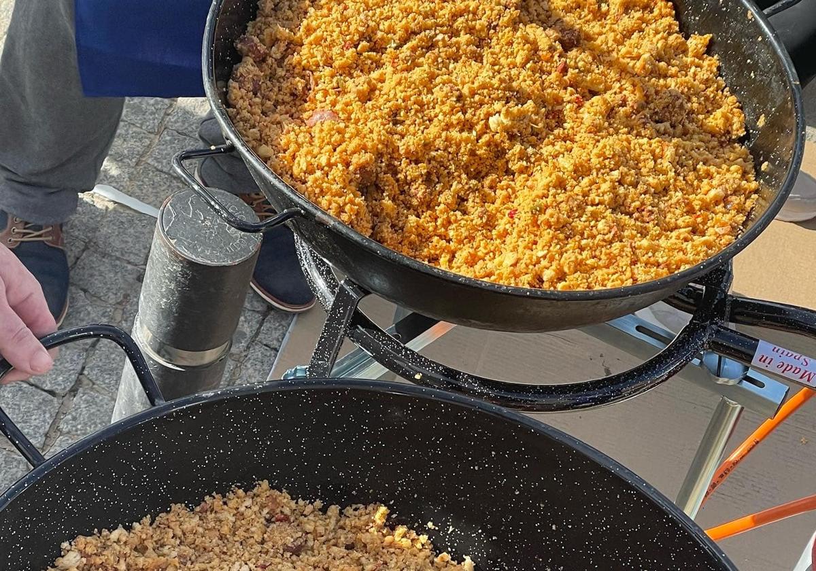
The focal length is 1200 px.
breadth of the metal stand located at (x=189, y=298) ... 4 in
the navy blue shoe located at (x=273, y=247) width estimate ... 3 in
the metal table leg located at (x=708, y=456) width across ... 1 in
point-to-point distance the metal stand located at (x=189, y=298)–the navy blue shoe located at (x=273, y=247) ... 27 in
the metal table leg located at (x=708, y=456) depth estimate ... 48 in
further back: the navy blue shoe located at (x=273, y=247) or the curved metal handle located at (x=215, y=201) ... the navy blue shoe
the metal stand located at (x=189, y=298) depth (from camera) ... 45 in
